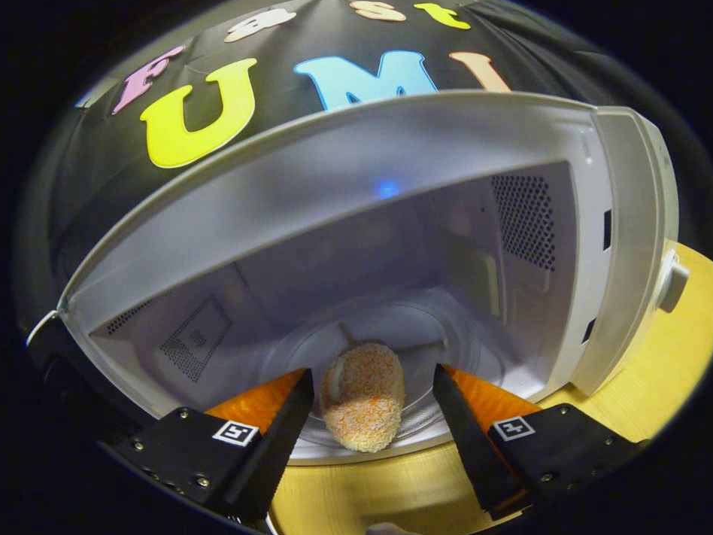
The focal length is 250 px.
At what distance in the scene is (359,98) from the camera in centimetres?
41.7

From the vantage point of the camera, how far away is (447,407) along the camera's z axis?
104 millimetres

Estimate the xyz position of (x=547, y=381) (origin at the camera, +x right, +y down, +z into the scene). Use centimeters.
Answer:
(14.0, 9.6, 11.8)

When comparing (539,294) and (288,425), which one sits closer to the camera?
(288,425)

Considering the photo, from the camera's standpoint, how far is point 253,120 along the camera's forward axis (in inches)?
15.62

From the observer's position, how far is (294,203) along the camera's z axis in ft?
0.20

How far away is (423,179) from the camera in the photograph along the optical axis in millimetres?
62

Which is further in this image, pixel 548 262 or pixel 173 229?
pixel 548 262

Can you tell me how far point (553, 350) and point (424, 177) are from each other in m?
0.15

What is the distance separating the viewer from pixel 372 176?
6.1 cm

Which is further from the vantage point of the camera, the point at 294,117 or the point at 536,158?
the point at 294,117

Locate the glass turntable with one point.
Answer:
(465,348)

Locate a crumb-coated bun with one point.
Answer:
(362,397)

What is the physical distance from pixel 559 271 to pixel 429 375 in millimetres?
145

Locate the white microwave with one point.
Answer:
(353, 183)

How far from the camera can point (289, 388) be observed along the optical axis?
0.381 feet

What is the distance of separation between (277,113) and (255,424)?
0.57 metres

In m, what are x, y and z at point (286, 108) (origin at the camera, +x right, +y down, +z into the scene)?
(-0.158, -0.390, 0.402)

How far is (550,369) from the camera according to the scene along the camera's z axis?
0.11 meters

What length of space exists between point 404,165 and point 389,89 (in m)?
0.57
